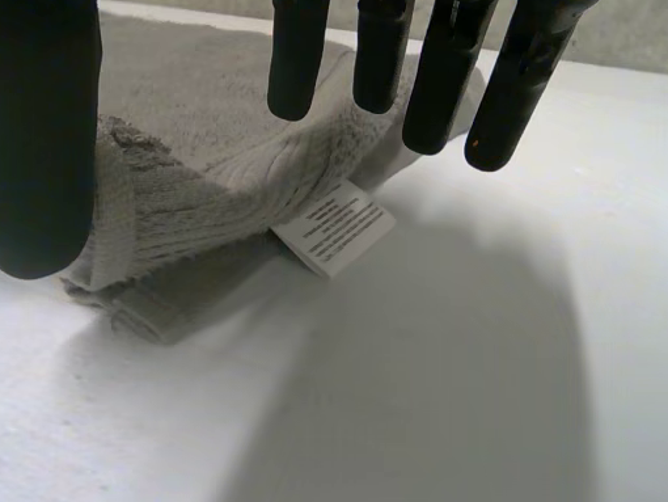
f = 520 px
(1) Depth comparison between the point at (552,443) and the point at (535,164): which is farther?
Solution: the point at (535,164)
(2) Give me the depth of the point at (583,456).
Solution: roughly 0.115 m
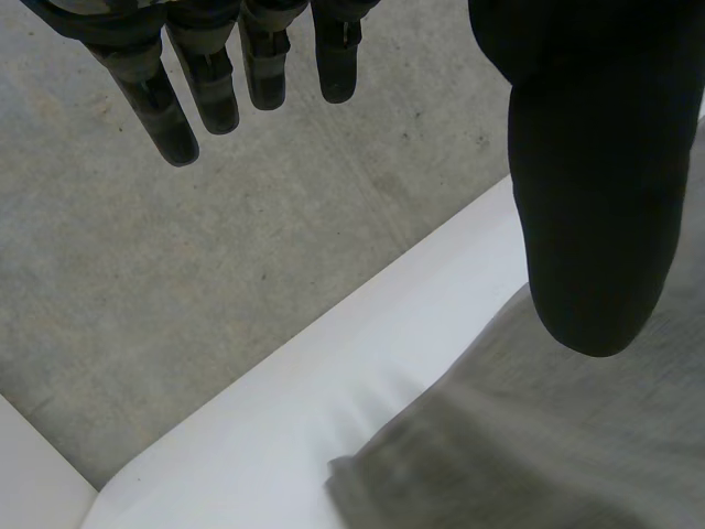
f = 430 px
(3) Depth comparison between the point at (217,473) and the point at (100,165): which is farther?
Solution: the point at (100,165)
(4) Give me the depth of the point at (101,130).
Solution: roughly 0.567 m
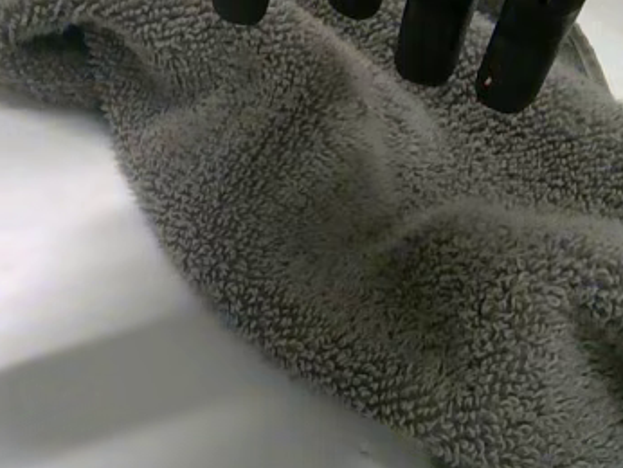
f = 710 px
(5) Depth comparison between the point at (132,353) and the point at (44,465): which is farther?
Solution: the point at (132,353)
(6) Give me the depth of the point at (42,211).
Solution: roughly 0.178 m
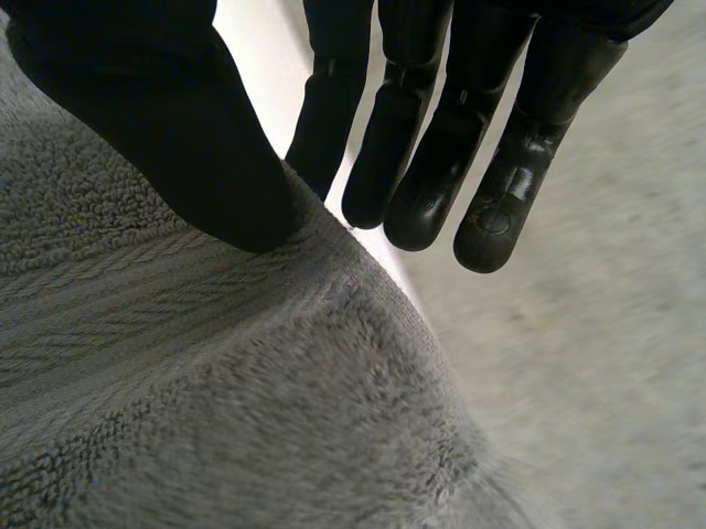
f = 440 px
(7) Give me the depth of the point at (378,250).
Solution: roughly 0.541 m
